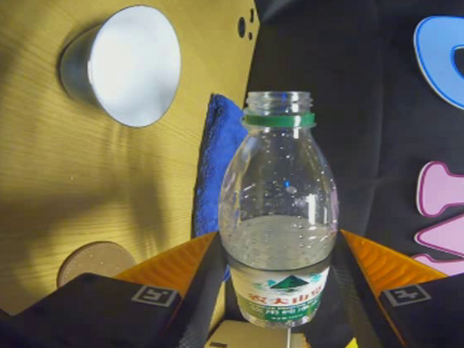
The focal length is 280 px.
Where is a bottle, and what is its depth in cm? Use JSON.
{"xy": [279, 189], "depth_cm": 11.6}
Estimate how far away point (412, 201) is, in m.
0.45
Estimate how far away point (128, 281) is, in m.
0.09
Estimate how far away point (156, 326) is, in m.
0.06
